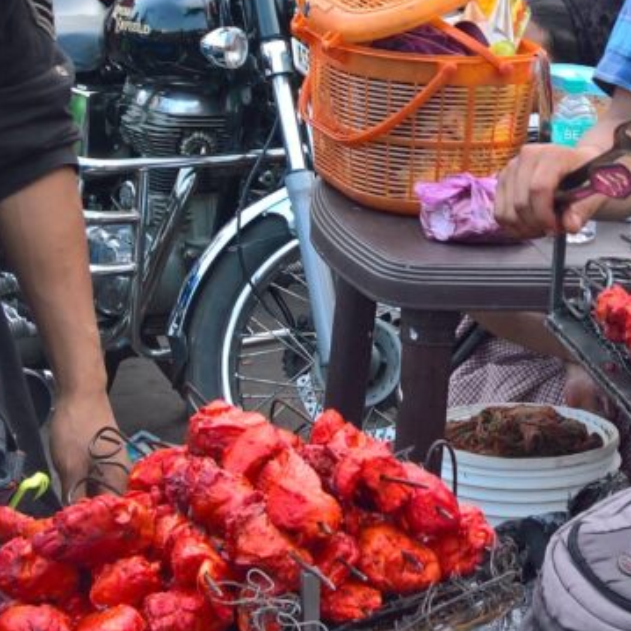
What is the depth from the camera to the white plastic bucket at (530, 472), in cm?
385.4
